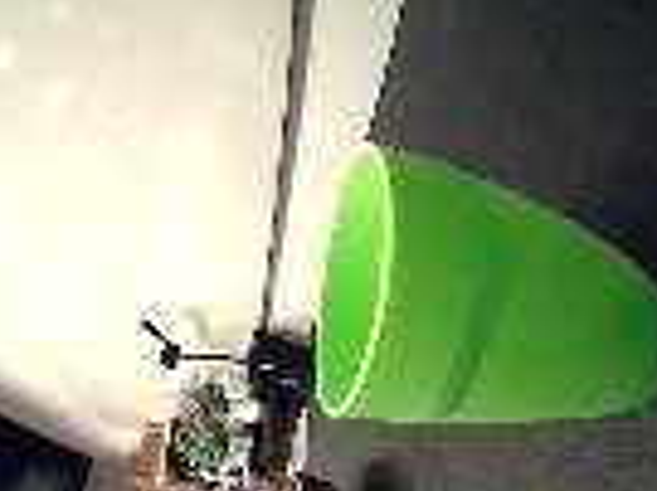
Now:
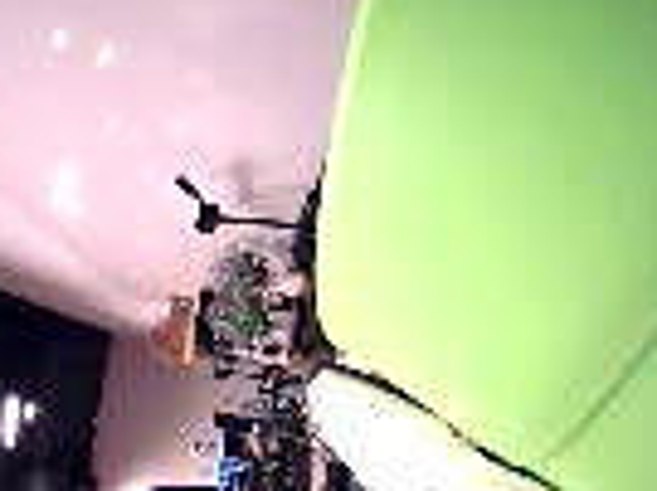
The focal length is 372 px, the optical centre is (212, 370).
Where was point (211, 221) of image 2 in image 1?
[174, 359]
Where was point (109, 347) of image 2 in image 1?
[86, 471]
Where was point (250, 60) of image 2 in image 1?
[192, 228]
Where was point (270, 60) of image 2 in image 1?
[207, 227]
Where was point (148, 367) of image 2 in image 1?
out of view
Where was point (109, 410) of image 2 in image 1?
out of view
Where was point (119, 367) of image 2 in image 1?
out of view
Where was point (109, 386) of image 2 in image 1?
out of view
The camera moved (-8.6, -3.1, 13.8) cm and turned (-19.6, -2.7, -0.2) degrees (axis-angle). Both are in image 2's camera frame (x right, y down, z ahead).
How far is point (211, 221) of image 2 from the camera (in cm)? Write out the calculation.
In image 1: (174, 359)
Lens distortion: too large to triangulate
Depth by eye ≈ 117.0 cm
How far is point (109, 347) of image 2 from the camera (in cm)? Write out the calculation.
In image 1: (86, 471)
Lens distortion: too large to triangulate
Depth by eye ≈ 702.4 cm
